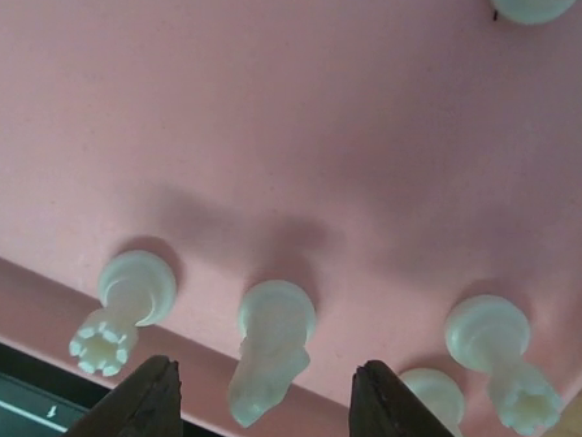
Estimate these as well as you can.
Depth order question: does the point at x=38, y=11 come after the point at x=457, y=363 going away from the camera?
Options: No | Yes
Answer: No
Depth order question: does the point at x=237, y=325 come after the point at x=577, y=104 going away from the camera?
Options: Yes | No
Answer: Yes
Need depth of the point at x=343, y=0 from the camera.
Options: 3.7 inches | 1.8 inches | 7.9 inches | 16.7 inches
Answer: 3.7 inches
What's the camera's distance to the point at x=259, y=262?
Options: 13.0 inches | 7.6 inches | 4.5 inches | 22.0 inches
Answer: 4.5 inches
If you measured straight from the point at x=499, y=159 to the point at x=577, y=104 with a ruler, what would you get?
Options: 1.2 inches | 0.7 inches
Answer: 0.7 inches
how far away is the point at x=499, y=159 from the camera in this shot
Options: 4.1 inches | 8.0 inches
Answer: 4.1 inches
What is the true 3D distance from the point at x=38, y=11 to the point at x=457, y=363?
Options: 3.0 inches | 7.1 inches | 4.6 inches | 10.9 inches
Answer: 4.6 inches
